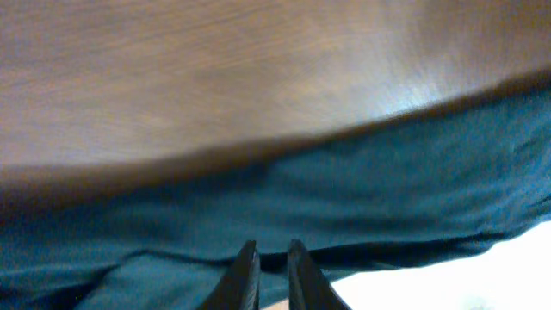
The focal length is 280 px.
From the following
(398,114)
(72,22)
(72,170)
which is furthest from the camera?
(398,114)

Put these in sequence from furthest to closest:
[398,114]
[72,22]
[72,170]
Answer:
[398,114]
[72,170]
[72,22]

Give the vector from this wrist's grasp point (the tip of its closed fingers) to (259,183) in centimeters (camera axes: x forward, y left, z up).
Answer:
(9.4, 1.1, 1.5)

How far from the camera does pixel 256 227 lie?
199mm

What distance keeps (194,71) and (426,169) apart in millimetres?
179

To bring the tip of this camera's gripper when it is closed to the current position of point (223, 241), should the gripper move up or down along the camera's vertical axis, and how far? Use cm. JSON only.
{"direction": "down", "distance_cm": 2.6}

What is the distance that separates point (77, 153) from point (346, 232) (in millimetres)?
189

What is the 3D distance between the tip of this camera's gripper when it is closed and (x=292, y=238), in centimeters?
11.6

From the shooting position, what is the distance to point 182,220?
0.605 ft

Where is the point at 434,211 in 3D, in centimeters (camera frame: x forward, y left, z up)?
(22.7, -12.9, -4.6)

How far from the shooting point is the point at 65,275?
0.591 feet

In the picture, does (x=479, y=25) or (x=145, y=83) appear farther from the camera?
(x=479, y=25)

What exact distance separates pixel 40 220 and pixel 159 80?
0.113m

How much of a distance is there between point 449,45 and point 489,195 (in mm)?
131

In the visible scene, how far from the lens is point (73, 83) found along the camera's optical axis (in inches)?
5.79

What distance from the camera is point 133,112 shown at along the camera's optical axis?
0.158 m

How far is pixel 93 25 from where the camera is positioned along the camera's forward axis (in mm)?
140

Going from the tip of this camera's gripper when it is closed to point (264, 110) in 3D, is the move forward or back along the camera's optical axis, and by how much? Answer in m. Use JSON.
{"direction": "forward", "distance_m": 0.077}

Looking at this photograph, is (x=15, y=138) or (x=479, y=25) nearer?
(x=15, y=138)

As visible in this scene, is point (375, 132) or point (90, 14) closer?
point (90, 14)

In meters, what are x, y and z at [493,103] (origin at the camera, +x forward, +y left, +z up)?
(0.203, -0.159, 0.038)

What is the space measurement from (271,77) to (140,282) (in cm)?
16.4

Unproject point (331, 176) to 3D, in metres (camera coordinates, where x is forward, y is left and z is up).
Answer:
(0.198, -0.038, -0.015)

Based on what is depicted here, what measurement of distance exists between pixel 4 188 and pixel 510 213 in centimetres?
37.6

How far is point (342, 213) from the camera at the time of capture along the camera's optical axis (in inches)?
8.32

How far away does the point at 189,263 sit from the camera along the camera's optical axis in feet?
0.640

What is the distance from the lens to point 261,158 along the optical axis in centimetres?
18.3
